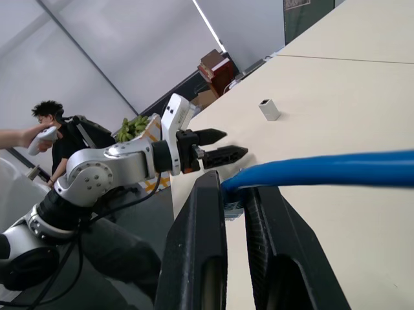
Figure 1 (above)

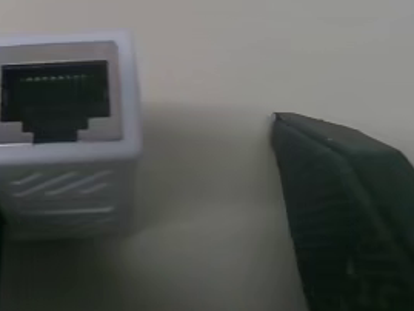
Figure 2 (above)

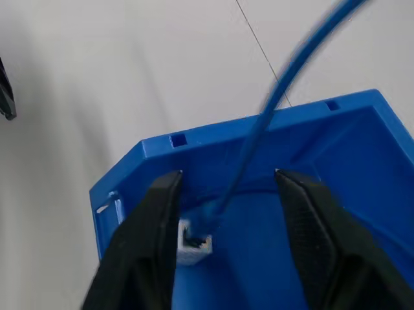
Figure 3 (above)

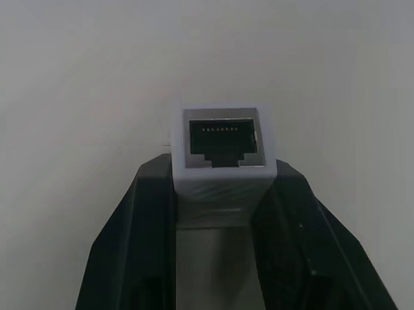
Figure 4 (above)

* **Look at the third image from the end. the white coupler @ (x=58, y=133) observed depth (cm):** 7.2
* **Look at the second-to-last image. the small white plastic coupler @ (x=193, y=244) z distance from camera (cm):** 15.2
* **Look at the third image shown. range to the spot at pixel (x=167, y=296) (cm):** 6.9
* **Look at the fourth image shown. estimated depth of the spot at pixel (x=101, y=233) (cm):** 6.6
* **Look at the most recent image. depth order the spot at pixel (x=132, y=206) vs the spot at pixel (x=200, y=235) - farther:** spot at pixel (x=200, y=235)
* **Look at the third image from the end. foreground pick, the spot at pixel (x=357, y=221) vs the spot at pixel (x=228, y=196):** spot at pixel (x=357, y=221)
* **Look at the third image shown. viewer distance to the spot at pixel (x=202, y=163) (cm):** 14.5
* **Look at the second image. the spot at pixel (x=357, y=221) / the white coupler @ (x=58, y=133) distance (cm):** 3.6
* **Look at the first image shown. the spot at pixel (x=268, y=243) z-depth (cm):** 6.2
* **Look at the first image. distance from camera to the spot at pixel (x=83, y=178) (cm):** 31.2
